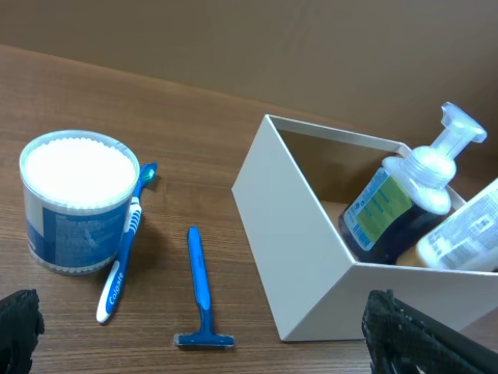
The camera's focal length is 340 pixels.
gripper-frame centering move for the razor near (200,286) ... 0.3 centimeters to the left, 11.9 centimeters down
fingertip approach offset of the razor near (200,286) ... 13.9 centimeters
